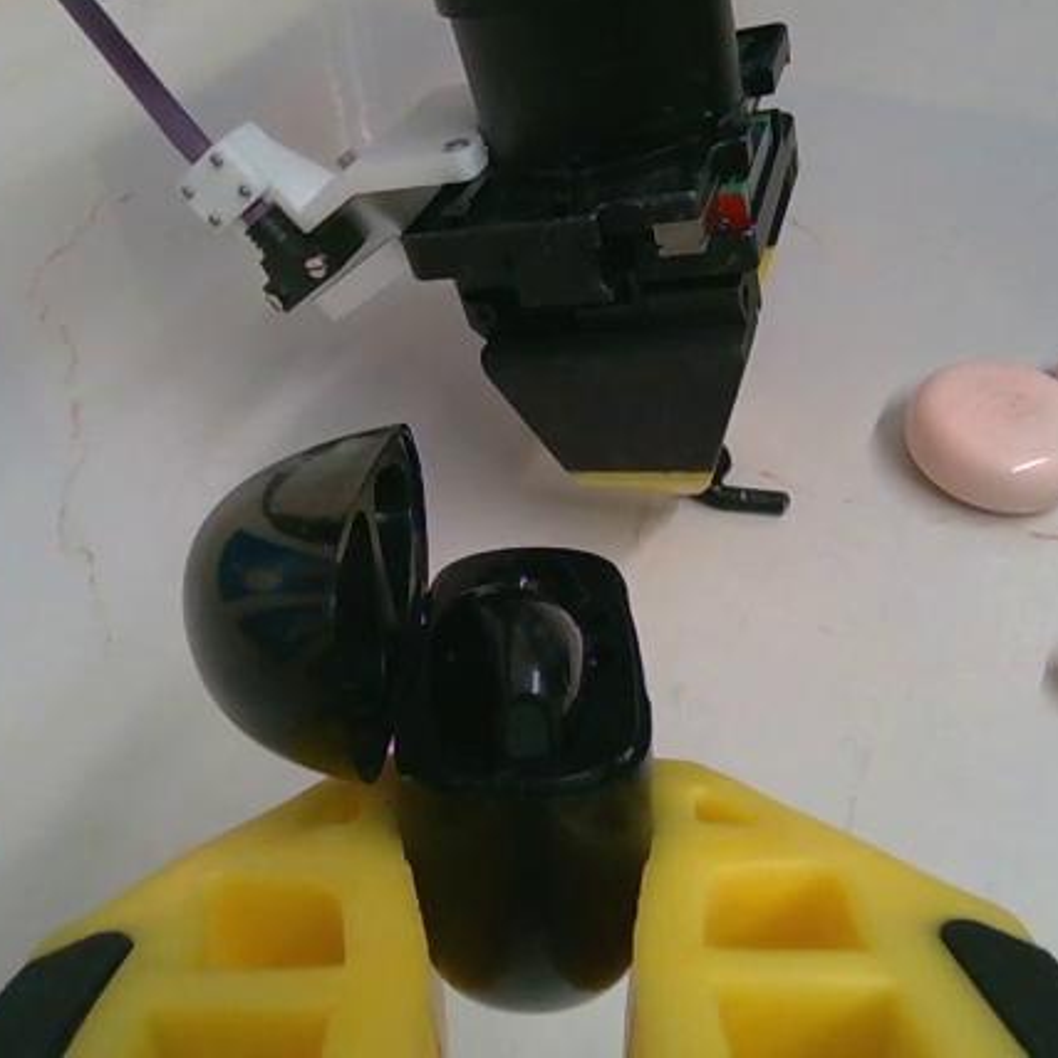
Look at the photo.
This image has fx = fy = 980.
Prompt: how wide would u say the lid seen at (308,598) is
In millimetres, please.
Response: 23 millimetres

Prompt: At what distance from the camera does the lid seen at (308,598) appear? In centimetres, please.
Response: 7.6 centimetres

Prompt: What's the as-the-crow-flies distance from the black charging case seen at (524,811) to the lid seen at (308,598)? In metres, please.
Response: 0.023 metres

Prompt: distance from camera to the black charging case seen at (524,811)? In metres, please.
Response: 0.071 metres

